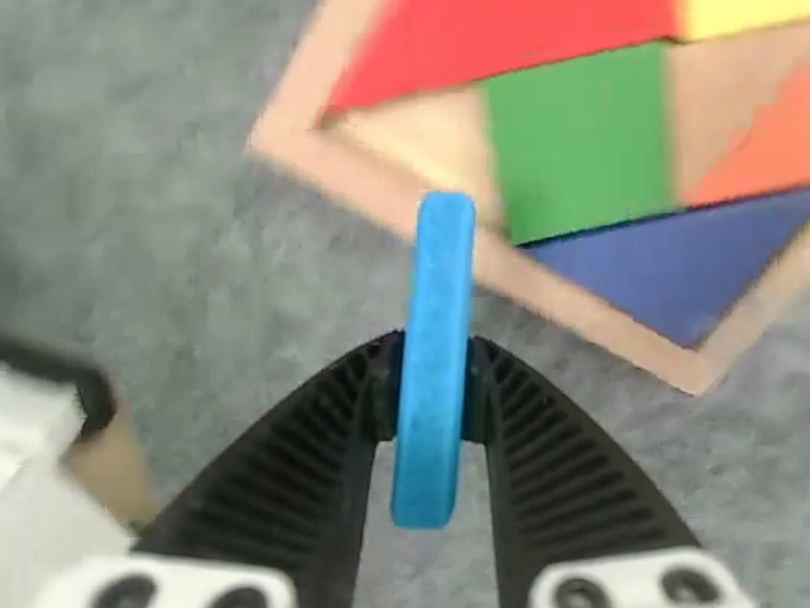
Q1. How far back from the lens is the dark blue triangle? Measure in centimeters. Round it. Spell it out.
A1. sixteen centimetres

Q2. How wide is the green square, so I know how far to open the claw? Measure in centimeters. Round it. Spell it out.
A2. four centimetres

